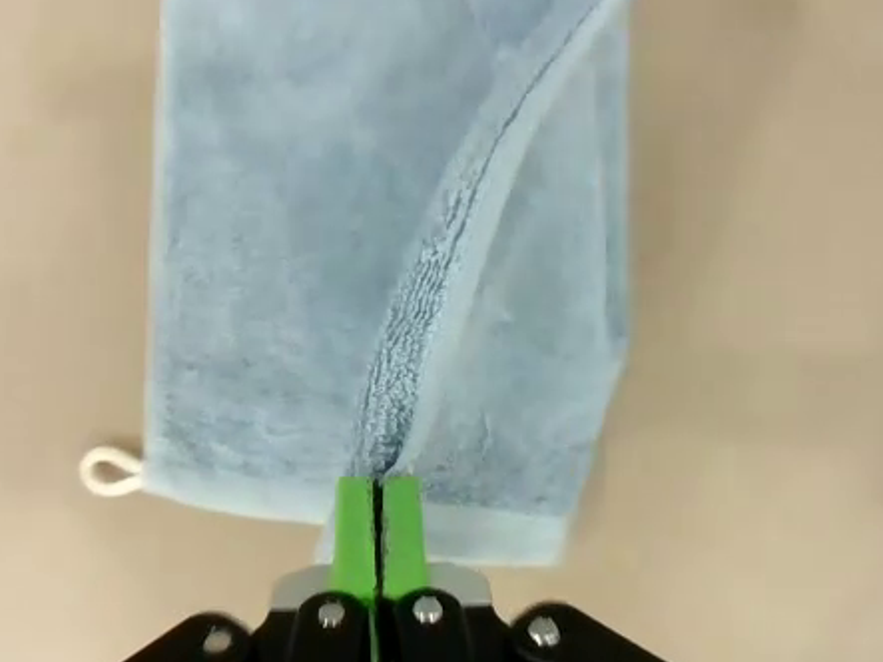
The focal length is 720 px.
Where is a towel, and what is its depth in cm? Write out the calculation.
Location: (389, 192)
Endpoints: (156, 159), (624, 207)
Size in pixels = √((624 − 156)² + (207 − 159)²) = 470 px
Physical size ≈ 18.2 cm
Distance from the camera = focal length × physical size ÷ size in pixels = 720 × 18.2 ÷ 470 = 27.9 cm
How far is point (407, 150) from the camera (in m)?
0.261
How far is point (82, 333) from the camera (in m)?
0.293
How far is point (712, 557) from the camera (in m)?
0.273
